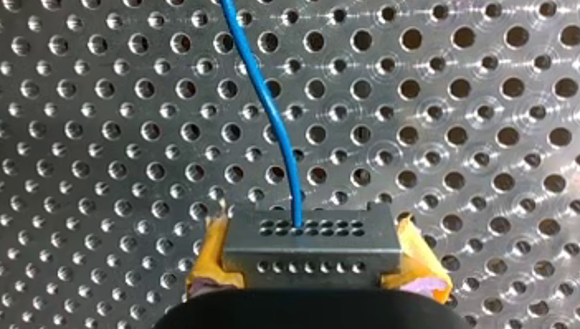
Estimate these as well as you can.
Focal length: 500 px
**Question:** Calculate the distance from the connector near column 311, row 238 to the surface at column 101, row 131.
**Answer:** Approximately 15.9 centimeters.

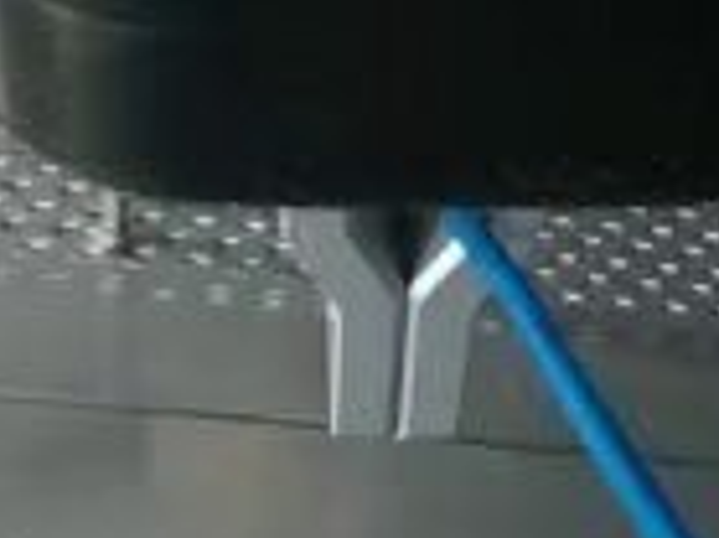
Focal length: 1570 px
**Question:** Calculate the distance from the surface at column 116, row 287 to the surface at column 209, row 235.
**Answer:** Approximately 4.4 centimeters.

